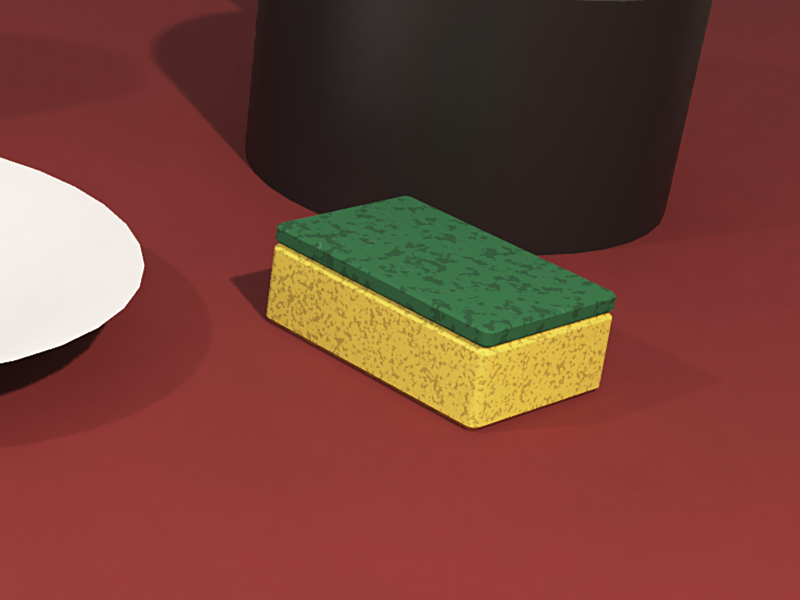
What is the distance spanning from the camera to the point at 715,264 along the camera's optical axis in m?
0.807

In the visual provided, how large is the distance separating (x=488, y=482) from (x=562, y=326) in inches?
2.55

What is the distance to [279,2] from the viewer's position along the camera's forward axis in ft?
2.611

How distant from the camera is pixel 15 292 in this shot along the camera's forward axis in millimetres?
681

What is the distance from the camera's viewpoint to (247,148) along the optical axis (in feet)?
2.757

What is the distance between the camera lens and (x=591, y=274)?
0.780 m

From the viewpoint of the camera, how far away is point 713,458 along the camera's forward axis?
0.655m

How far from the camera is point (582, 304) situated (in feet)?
2.179

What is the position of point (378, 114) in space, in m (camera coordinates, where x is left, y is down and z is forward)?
(0.008, -0.065, 0.772)

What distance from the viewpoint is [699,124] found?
96.6 cm

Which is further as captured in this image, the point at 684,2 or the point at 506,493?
the point at 684,2

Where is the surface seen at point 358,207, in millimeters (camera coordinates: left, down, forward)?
(13, -30, 714)

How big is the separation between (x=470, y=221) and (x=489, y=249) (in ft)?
0.281

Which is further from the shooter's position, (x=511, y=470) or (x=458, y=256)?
(x=458, y=256)

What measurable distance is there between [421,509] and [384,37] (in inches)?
8.63

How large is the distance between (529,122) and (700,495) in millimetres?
184

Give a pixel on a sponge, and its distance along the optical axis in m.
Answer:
(440, 309), 0.646 m

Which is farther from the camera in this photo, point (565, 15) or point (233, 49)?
point (233, 49)
